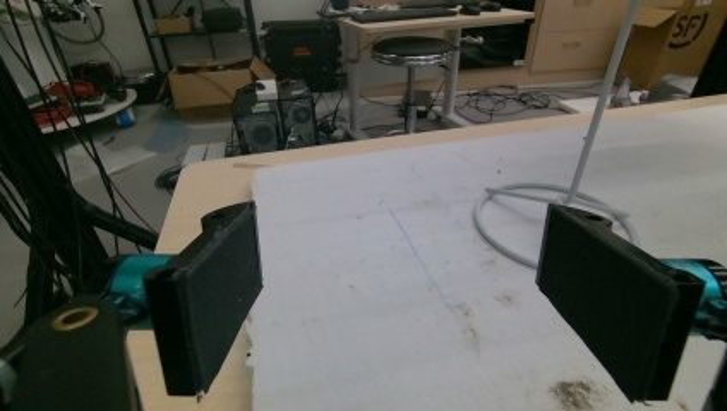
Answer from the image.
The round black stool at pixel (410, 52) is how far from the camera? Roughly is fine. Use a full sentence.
Seen from the camera, the round black stool at pixel (410, 52) lies at a depth of 138 cm.
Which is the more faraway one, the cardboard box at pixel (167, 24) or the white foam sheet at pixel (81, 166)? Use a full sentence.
Of the cardboard box at pixel (167, 24) and the white foam sheet at pixel (81, 166), the camera is farther from the cardboard box.
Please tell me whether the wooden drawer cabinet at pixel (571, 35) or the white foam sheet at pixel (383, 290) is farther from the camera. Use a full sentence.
Of the two, the wooden drawer cabinet at pixel (571, 35) and the white foam sheet at pixel (383, 290), the farther is the wooden drawer cabinet.
